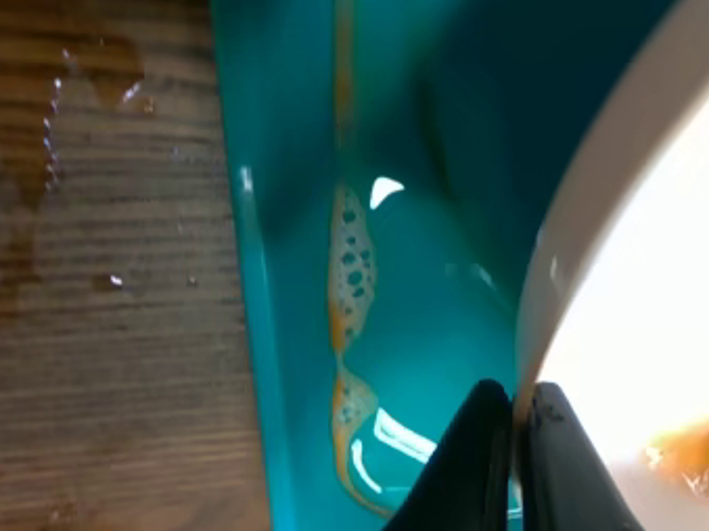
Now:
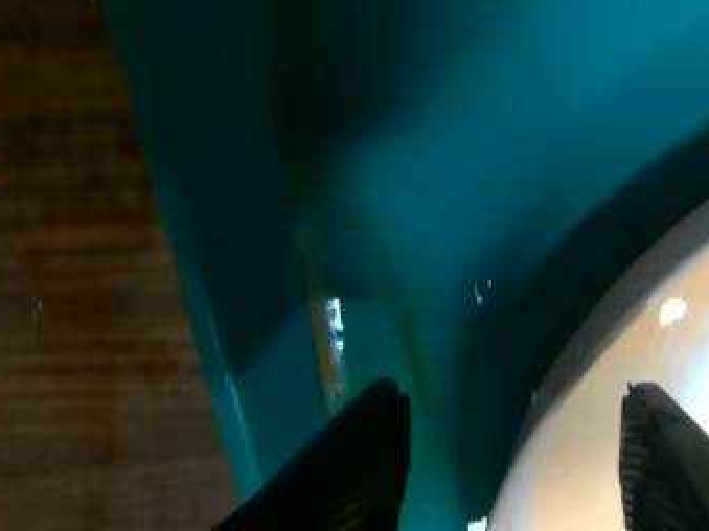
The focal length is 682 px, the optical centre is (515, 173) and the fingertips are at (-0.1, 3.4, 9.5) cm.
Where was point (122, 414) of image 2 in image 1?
[60, 135]
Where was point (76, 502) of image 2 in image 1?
out of view
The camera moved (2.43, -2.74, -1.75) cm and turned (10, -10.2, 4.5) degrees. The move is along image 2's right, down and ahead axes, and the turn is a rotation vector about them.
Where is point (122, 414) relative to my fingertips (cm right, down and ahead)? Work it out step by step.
In image 1: (60, 135)
Lens distortion: small
Corrected for the turn = (60, 135) rotated by (-10, 10.2, -4.5) degrees = (218, 281)
Shift in y = 281 - 414 = -133 px
Pixels from centre = 281 - 173 = 108 px
Depth = (focal length * move down - pixels from centre * move ahead) / shift = (682 * (-2.74) - 108 * (-1.75)) / (-133) = (-1868.68 - (-189)) / (-133) = -1679.68 / (-133) = 12.6 cm
Right of the camera = (x - centre x) * depth / focal length = (122 - 515) * 12.6 / 682 = -7.3 cm
Down from the camera = (y - centre y) * depth / focal length = (414 - 173) * 12.6 / 682 = 4.5 cm
From the fingertips = (right, down, depth) - fingertips = (-7.3, 4.5, 12.6) - (-0.1, 3.4, 9.5) = (-7.2, 1.1, 3.1) cm
Between the fingers? no
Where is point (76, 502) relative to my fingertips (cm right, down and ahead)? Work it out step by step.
In image 1: out of view, so can't triangulate
Depth: about 12.5 cm
Right of the camera: about -8.2 cm
Down from the camera: about 6.1 cm
From the fingertips = (right, down, depth) - fingertips = (-8.2, 6.1, 12.5) - (-0.1, 3.4, 9.5) = (-8.1, 2.7, 3.0) cm
Between the fingers? no
